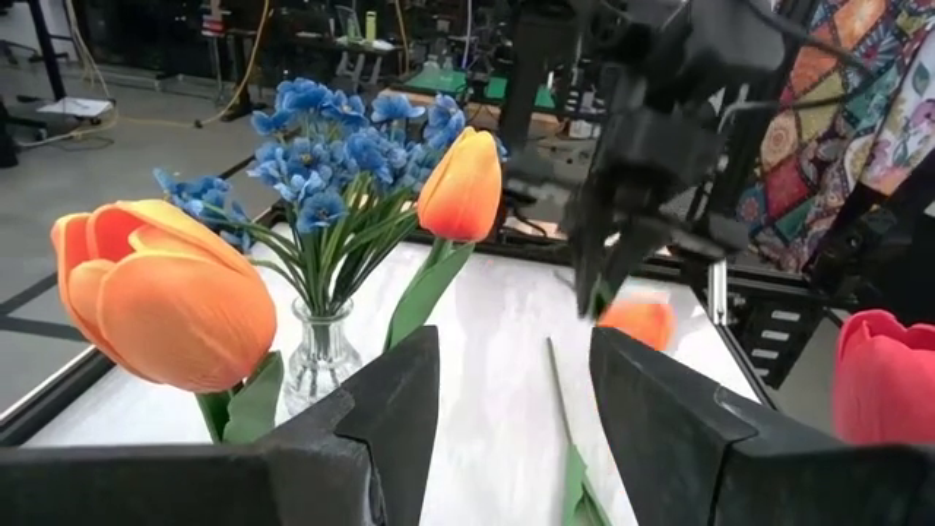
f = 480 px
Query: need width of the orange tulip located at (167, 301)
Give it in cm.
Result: 3 cm wide.
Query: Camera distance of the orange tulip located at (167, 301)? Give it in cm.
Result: Roughly 8 cm from the viewpoint.
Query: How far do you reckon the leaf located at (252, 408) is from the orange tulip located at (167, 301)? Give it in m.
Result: I get 0.05 m.
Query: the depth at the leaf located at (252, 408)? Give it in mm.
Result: I'd say 127 mm.
